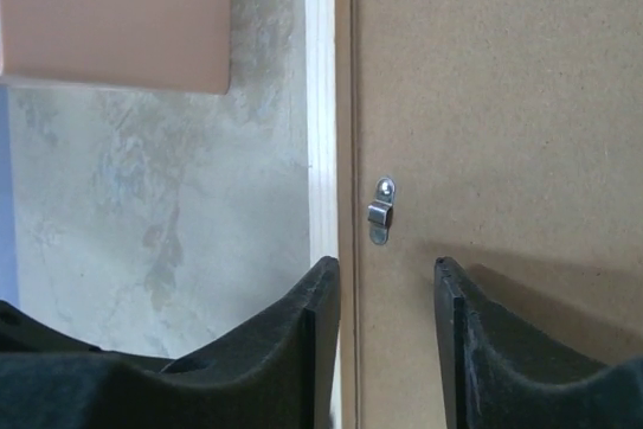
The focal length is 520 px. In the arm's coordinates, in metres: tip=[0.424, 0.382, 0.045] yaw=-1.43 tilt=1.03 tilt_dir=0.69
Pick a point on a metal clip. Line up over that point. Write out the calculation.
Metal clip: pixel (381, 210)
Going straight down, the gripper lands at: (429, 259)
Error right in the picture: about -0.016 m
Error up in the picture: about 0.015 m
Picture right, in the arm's axes = (cos(yaw), sin(yaw)) = (cos(-1.43), sin(-1.43)) = (0.140, -0.990)
Picture up, in the arm's axes = (-sin(yaw), cos(yaw)) = (0.990, 0.140)
Move = error right * picture right + error up * picture up = -0.016 * (0.140, -0.990) + 0.015 * (0.990, 0.140) = (0.013, 0.018) m
Goal = tip + move = (0.424, 0.382) + (0.013, 0.018) = (0.437, 0.400) m
Distance to move = sqrt(0.013^2 + 0.018^2) = 0.022 m
Lined up before moving (within 0.02 m)? 0.022 >= 0.02, so no
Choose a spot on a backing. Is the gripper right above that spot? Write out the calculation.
Backing: pixel (615, 100)
Going straight down, the gripper lands at: (429, 259)
Error right in the picture: about 0.056 m
Error up in the picture: about 0.046 m
Picture right, in the arm's axes = (cos(yaw), sin(yaw)) = (cos(-1.43), sin(-1.43)) = (0.140, -0.990)
Picture up, in the arm's axes = (-sin(yaw), cos(yaw)) = (0.990, 0.140)
Move = error right * picture right + error up * picture up = 0.056 * (0.140, -0.990) + 0.046 * (0.990, 0.140) = (0.053, -0.049) m
Goal = tip + move = (0.424, 0.382) + (0.053, -0.049) = (0.477, 0.333) m
Distance to move = sqrt(0.053^2 + (-0.049)^2) = 0.072 m
Lined up (within 0.02 m)? 0.072 >= 0.02, so no
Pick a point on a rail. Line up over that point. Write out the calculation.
Rail: pixel (321, 100)
Going straight down, the gripper lands at: (429, 259)
Error right in the picture: about -0.054 m
Error up in the picture: about 0.056 m
Picture right, in the arm's axes = (cos(yaw), sin(yaw)) = (cos(-1.43), sin(-1.43)) = (0.140, -0.990)
Picture up, in the arm's axes = (-sin(yaw), cos(yaw)) = (0.990, 0.140)
Move = error right * picture right + error up * picture up = -0.054 * (0.140, -0.990) + 0.056 * (0.990, 0.140) = (0.048, 0.061) m
Goal = tip + move = (0.424, 0.382) + (0.048, 0.061) = (0.472, 0.443) m
Distance to move = sqrt(0.048^2 + 0.061^2) = 0.078 m
Lined up before moving (within 0.02 m)? 0.078 >= 0.02, so no
